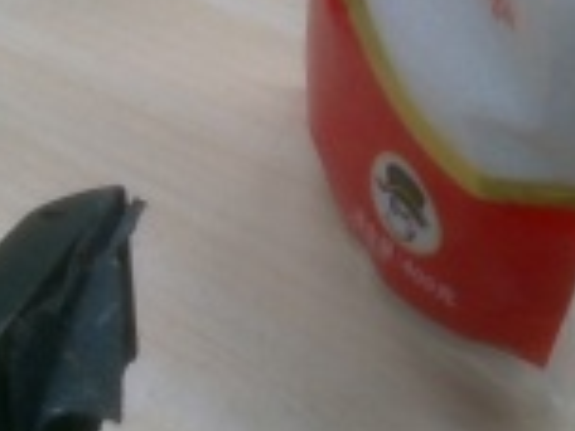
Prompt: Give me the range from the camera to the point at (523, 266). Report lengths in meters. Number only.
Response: 0.159

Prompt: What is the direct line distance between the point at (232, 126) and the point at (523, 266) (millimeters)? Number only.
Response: 104

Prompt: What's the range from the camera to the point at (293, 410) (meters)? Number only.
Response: 0.179

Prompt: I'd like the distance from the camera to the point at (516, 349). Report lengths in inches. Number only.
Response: 7.2

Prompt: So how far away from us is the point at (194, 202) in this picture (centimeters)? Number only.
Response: 21.7

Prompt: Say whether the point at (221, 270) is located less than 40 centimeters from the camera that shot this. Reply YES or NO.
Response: YES

